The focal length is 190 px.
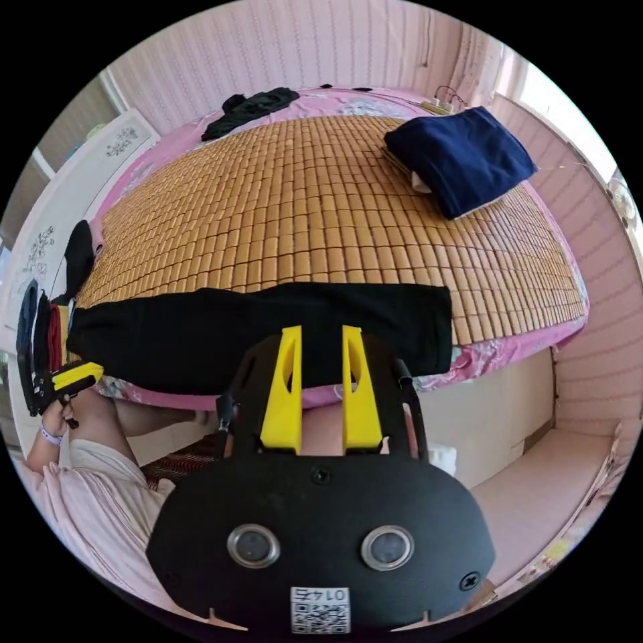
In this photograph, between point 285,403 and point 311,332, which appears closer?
point 285,403

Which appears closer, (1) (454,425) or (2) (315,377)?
(2) (315,377)

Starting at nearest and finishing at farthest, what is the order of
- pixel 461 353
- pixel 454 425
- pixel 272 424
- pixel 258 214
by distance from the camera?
1. pixel 272 424
2. pixel 461 353
3. pixel 258 214
4. pixel 454 425

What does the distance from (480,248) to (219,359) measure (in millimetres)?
457

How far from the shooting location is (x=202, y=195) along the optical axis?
329mm

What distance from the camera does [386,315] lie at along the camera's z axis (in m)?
0.222

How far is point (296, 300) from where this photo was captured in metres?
0.236

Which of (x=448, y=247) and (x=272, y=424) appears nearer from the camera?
(x=272, y=424)

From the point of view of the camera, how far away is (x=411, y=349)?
21.5 centimetres

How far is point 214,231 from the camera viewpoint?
0.288m

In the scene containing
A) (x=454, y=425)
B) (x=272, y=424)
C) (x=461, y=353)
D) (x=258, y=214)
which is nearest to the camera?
(x=272, y=424)

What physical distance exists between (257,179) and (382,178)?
26.4 cm

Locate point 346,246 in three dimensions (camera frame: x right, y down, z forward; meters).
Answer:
(0.037, -0.117, 0.254)

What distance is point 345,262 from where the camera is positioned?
0.812 ft

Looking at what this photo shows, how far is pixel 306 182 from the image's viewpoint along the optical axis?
297 millimetres

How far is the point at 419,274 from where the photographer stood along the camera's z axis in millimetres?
236

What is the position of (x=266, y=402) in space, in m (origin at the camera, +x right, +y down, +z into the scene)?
(-0.022, 0.030, 0.071)

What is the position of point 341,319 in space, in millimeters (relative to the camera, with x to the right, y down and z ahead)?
(25, -11, 229)

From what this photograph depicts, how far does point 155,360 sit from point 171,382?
0.054 metres

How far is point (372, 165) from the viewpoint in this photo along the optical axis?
12.07 inches

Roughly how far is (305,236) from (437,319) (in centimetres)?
22.2

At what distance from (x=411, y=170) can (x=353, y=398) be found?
401 mm

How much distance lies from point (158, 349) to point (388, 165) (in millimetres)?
577
